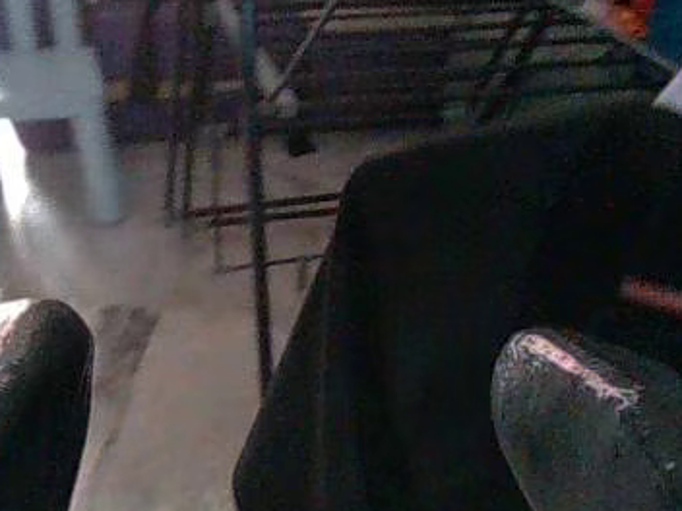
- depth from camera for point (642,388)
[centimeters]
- 8.0 centimeters
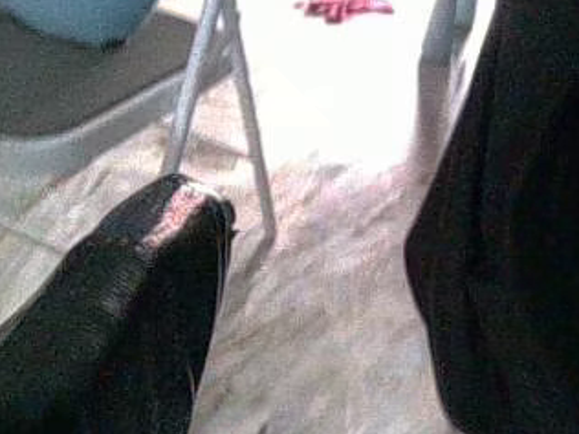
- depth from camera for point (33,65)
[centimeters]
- 87.6 centimeters
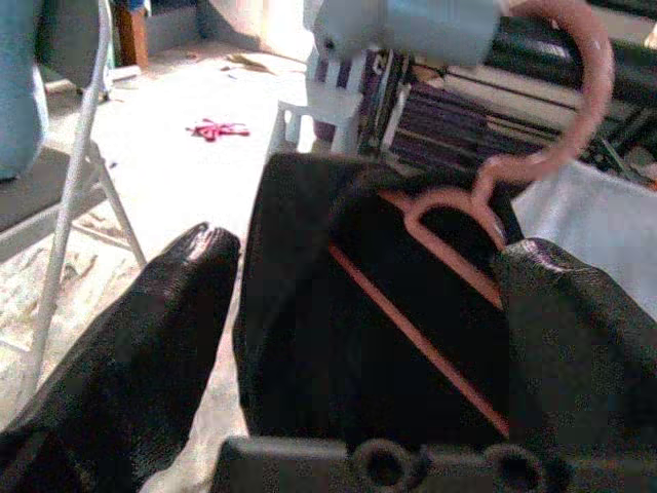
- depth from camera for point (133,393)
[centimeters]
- 6.0 centimeters
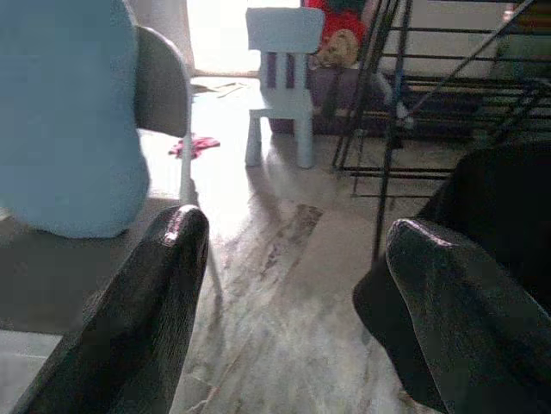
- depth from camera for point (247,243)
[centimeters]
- 116.1 centimeters
